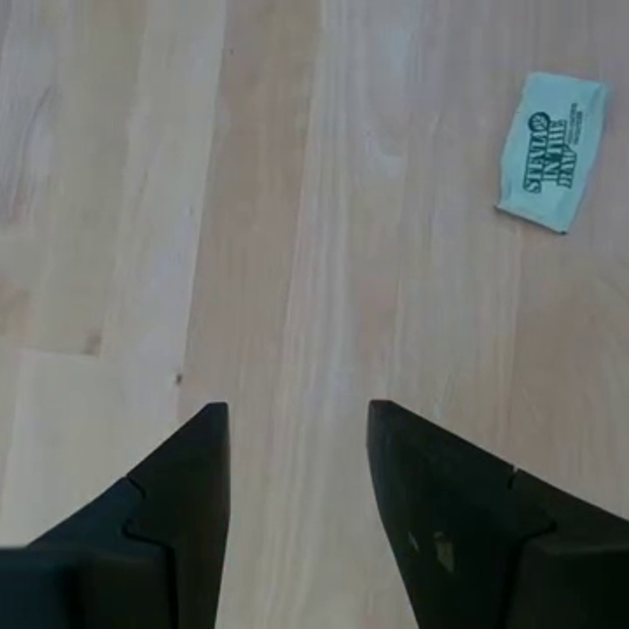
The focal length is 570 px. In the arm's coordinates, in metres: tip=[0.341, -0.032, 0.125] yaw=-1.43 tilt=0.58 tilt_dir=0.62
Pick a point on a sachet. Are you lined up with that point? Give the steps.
Sachet: at (547, 149)
Going straight down, the gripper lands at: (360, 414)
Gap right in the image ~ 0.077 m
Gap up in the image ~ 0.104 m
Image right, in the arm's axes = (cos(yaw), sin(yaw)) = (cos(-1.43), sin(-1.43)) = (0.140, -0.990)
Image up, in the arm's axes = (-sin(yaw), cos(yaw)) = (0.990, 0.140)
Move = gap right * image right + gap up * image up = 0.077 * (0.140, -0.990) + 0.104 * (0.990, 0.140) = (0.114, -0.062) m
New position = tip + move = (0.341, -0.032) + (0.114, -0.062) = (0.455, -0.094) m
Distance to move = sqrt(0.114**2 + (-0.062)**2) = 0.130 m
Lined up (within 0.02 m)? 0.130 >= 0.02, so no
